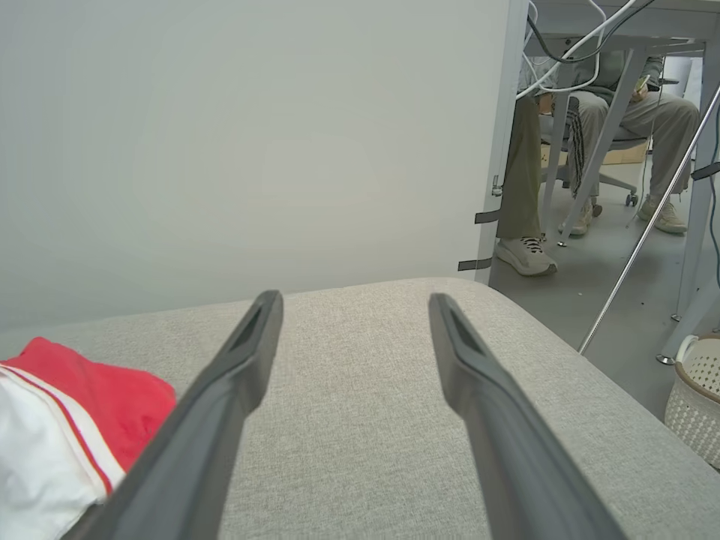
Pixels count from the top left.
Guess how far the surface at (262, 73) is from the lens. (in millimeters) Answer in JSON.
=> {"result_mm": 519}
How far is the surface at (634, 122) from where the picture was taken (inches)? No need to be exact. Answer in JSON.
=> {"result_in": 62}
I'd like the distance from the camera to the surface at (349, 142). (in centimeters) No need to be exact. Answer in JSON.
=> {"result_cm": 58}
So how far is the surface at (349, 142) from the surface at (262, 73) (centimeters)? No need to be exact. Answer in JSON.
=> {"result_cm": 16}
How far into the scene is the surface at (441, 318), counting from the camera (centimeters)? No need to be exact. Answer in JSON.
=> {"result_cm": 10}
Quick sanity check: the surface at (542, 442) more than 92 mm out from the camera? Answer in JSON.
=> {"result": false}
